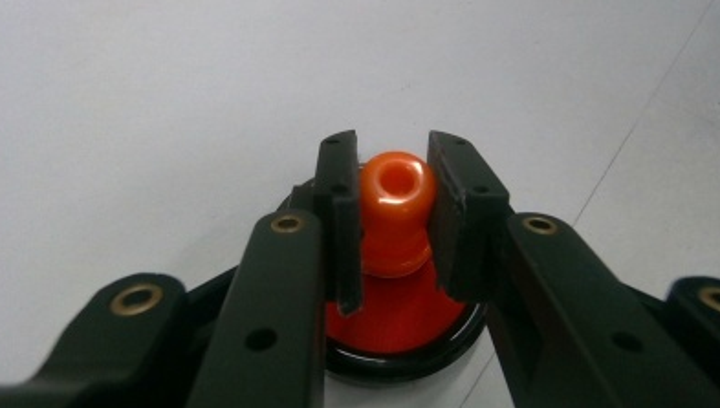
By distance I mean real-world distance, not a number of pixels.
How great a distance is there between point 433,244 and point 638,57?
189mm

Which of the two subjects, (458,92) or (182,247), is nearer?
(182,247)

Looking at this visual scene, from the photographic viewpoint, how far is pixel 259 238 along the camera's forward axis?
0.224 feet

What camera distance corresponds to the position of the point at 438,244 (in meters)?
0.088

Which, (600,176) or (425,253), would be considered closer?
(425,253)

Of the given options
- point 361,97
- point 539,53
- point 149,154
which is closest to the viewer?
point 149,154

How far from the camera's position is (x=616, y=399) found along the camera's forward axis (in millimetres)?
41

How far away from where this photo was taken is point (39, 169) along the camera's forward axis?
135 millimetres

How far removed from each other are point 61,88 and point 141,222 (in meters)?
0.075

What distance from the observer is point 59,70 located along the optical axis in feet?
0.530

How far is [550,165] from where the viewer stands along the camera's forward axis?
6.14 inches

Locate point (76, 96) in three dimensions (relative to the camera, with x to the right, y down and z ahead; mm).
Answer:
(-110, -42, 155)

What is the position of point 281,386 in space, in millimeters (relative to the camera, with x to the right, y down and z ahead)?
(-9, 20, 44)

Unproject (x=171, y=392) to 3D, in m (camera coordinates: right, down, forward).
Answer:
(-0.026, 0.026, 0.055)

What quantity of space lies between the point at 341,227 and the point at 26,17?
19.7 centimetres

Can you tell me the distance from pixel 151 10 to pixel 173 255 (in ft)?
0.439

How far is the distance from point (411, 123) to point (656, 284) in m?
0.103

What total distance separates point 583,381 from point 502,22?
0.678ft

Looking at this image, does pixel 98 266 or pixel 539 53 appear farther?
pixel 539 53

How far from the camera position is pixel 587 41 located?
0.206 meters

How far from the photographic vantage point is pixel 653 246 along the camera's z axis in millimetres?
139

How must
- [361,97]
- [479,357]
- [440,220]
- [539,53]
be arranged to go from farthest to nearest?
[539,53], [361,97], [479,357], [440,220]

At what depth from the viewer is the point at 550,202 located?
0.146m
